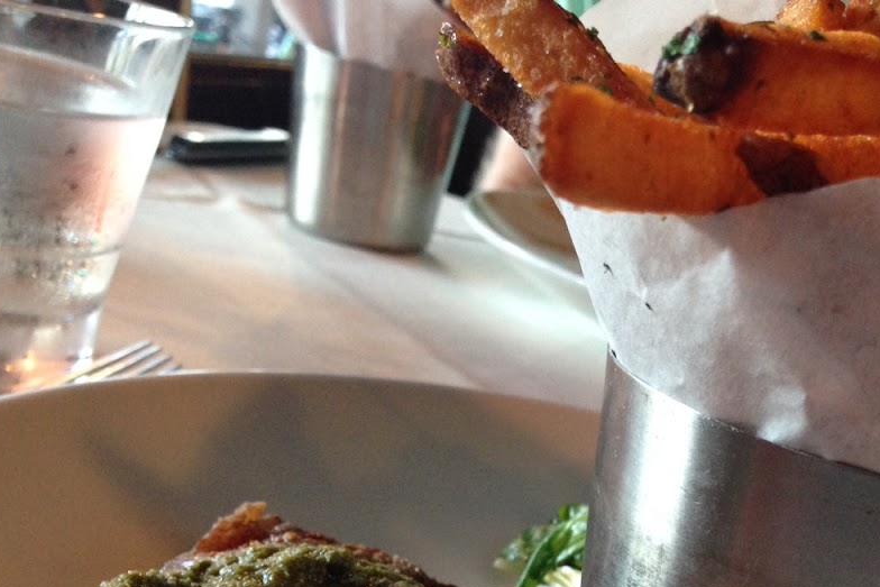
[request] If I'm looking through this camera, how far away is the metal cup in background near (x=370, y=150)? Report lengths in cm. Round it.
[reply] The depth of the metal cup in background near (x=370, y=150) is 71 cm.
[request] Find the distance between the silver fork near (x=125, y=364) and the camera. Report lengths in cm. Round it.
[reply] The silver fork near (x=125, y=364) is at a depth of 52 cm.
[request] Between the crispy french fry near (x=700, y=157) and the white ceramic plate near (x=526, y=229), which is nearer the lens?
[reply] Of the two, the white ceramic plate near (x=526, y=229) and the crispy french fry near (x=700, y=157), the one nearest the camera is the crispy french fry.
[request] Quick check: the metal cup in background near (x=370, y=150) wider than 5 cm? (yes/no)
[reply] Yes.
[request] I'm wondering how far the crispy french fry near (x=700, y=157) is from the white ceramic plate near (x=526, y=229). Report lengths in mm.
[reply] Taking depth into account, the white ceramic plate near (x=526, y=229) and the crispy french fry near (x=700, y=157) are 433 mm apart.
